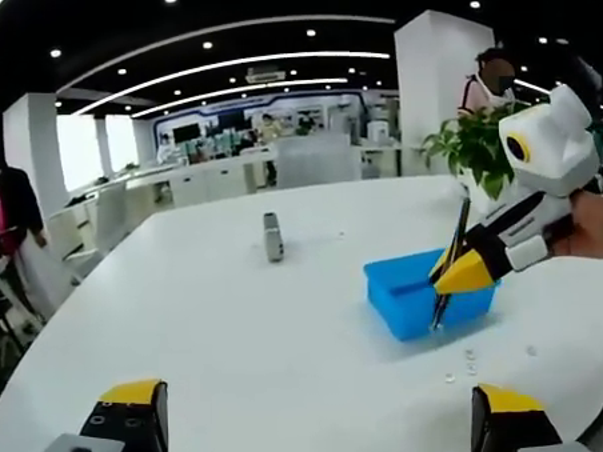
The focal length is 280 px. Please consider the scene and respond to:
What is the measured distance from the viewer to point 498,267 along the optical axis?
0.172 metres

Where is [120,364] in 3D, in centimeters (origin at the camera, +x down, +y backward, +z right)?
(18.6, -30.2, -26.0)

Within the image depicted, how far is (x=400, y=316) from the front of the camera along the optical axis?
0.293 metres

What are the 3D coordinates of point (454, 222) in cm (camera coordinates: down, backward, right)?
(-1.6, -65.2, 39.1)

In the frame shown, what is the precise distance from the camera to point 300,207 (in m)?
0.886

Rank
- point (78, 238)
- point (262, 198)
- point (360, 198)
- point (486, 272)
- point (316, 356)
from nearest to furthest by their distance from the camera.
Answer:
point (486, 272) < point (316, 356) < point (360, 198) < point (262, 198) < point (78, 238)

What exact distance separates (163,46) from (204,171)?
2.502 m

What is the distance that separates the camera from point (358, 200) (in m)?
0.894

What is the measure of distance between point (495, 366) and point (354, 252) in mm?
352

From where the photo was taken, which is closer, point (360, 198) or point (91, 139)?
point (360, 198)

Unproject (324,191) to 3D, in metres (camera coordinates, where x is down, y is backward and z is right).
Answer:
(-0.130, -1.054, 0.087)

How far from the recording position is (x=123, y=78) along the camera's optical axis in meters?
3.690

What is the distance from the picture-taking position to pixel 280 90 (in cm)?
516.0

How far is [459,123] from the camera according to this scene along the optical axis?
0.663 metres

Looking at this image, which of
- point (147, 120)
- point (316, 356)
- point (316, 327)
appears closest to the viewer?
point (316, 356)

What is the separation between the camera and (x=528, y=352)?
23.4cm

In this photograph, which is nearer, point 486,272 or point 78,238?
point 486,272

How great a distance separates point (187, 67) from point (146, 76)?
2.580ft

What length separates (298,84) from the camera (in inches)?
201.22

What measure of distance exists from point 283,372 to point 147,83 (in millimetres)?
5393

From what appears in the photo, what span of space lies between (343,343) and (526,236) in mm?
243

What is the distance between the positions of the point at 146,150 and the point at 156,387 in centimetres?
658.9

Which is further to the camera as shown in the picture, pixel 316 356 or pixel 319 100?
pixel 319 100
